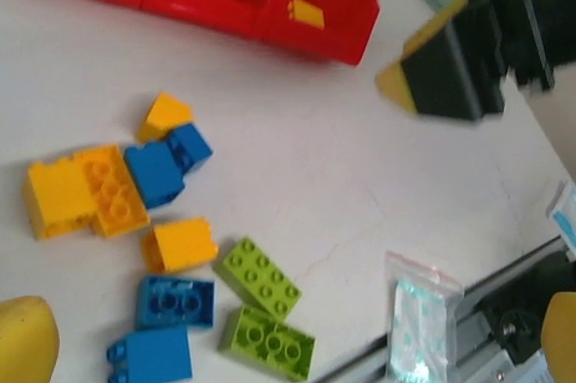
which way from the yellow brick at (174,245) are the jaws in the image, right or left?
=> right
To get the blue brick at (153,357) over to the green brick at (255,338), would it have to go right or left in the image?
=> right
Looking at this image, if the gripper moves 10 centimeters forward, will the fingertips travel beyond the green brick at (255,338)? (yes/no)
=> no
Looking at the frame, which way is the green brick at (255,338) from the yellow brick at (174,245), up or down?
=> down
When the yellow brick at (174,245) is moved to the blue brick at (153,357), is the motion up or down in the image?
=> down
